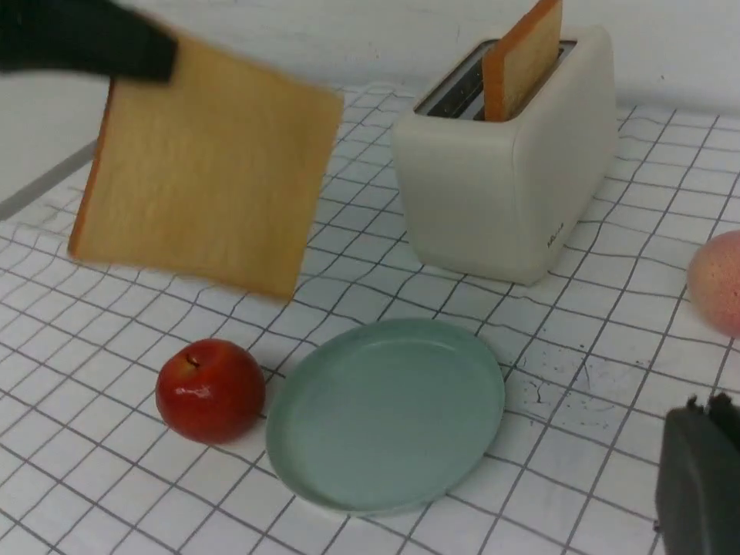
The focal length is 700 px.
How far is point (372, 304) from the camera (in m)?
0.66
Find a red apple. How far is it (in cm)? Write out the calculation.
Location: (210, 378)
Edges: (174, 355), (248, 429)
Size in pixels = √((248 - 174)² + (429 - 355)²) = 105 px
True size ≈ 8.1 cm
Distance from the camera = focal length · true size / size in pixels = 700 · 8.1 / 105 = 54.0 cm
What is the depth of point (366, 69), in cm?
106.8
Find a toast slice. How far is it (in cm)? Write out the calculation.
Location: (217, 143)
Edges: (98, 139), (317, 196)
Size in pixels = √((317 - 98)² + (196 - 139)²) = 226 px
True size ≈ 11.4 cm
Distance from the camera = focal length · true size / size in pixels = 700 · 11.4 / 226 = 35.3 cm
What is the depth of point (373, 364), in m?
0.59
